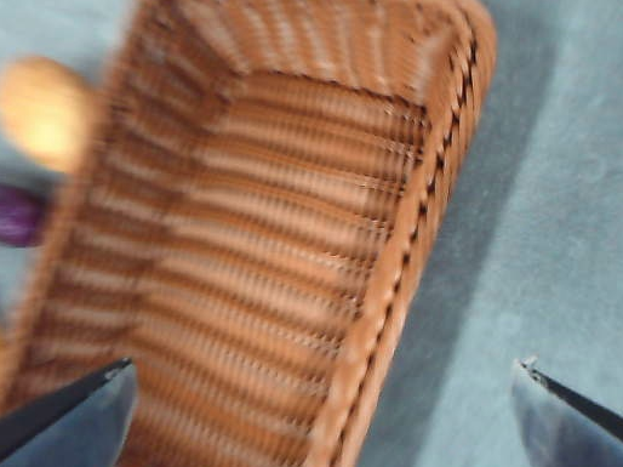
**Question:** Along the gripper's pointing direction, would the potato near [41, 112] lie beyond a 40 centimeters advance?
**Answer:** no

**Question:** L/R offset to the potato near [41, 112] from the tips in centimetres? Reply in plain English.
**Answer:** The sideways correction needed to align the end effector with the potato near [41, 112] is 16.4 centimeters to the left.

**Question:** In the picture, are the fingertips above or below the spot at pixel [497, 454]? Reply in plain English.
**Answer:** In the picture, the fingertips are above the spot at pixel [497, 454].

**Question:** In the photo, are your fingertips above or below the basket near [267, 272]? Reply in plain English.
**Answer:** The fingertips appear below the basket near [267, 272] in the photo.

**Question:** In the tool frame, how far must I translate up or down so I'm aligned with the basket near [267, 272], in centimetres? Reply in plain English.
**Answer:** The TCP, moving up or down in the gripper's frame to center on the basket near [267, 272], needs to go 3.9 centimeters down.

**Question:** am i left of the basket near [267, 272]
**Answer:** no

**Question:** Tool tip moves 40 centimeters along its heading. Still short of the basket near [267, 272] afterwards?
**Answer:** no

